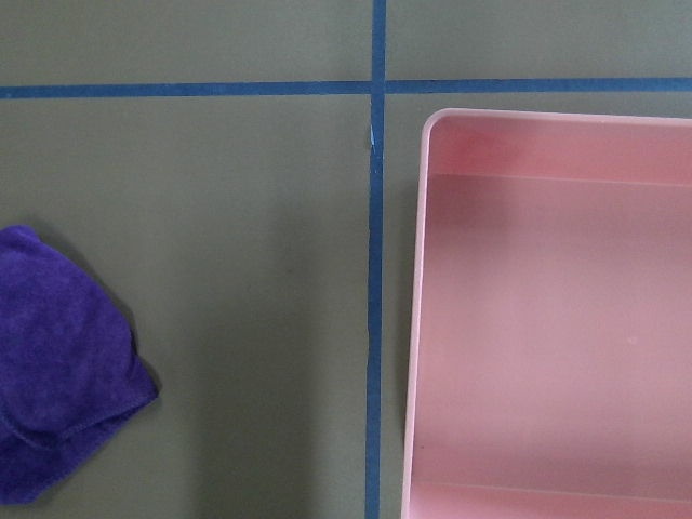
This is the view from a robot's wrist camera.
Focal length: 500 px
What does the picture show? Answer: A crumpled purple cloth lies on a grey surface marked with blue tape lines, next to an empty pink bin.
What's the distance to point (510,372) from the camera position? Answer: It's about 35.3 centimeters away.
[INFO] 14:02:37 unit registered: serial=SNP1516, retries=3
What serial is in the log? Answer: SNP1516
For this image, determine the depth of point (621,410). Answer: It's roughly 34.6 centimeters from the lens.
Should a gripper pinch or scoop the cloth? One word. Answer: Pinch
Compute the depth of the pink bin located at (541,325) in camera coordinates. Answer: Roughly 35.4 centimeters.
